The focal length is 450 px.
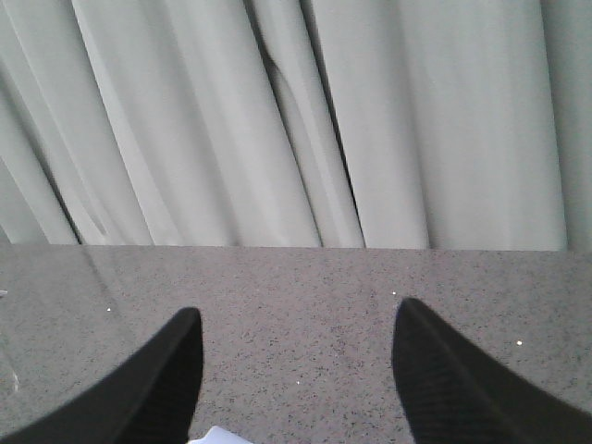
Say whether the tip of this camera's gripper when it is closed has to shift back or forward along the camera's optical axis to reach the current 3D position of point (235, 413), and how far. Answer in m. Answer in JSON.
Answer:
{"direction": "forward", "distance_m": 0.334}

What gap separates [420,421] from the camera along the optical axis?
97 mm

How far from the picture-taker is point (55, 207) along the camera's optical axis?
3.227ft

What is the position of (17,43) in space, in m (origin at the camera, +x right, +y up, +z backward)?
(-0.494, 0.294, -0.797)

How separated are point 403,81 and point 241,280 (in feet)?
1.201

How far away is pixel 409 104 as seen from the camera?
0.586 m

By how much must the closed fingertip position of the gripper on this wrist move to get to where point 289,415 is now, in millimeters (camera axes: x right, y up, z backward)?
(-11, -162, -317)

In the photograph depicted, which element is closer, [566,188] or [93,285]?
[566,188]

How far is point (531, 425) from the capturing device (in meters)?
0.062

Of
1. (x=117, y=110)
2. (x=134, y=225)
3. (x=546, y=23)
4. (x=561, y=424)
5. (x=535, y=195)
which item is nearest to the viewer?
(x=561, y=424)

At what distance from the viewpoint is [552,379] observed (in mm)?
401

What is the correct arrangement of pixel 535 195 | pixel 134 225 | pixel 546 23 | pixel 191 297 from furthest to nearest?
pixel 134 225 → pixel 191 297 → pixel 535 195 → pixel 546 23

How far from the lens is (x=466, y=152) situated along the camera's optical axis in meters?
0.583

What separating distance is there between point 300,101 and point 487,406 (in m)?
0.588

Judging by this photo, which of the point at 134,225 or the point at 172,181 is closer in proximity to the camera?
the point at 172,181

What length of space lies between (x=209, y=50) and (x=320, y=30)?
7.13 inches

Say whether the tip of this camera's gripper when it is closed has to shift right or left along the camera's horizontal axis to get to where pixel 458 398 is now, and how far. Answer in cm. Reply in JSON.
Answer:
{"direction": "right", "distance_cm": 2.6}

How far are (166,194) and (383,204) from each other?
15.45 inches

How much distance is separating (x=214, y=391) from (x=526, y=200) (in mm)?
426

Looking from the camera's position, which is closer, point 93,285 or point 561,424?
point 561,424

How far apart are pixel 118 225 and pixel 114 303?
0.227 m

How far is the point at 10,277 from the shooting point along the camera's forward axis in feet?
3.019

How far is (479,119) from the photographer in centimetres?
55.3

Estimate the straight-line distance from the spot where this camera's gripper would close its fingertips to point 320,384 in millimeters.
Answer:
372

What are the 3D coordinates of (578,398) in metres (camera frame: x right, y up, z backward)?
(0.231, -0.154, -0.377)

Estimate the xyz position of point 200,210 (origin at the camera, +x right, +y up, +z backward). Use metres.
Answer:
(-0.176, 0.004, -0.801)

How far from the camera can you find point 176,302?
680 millimetres
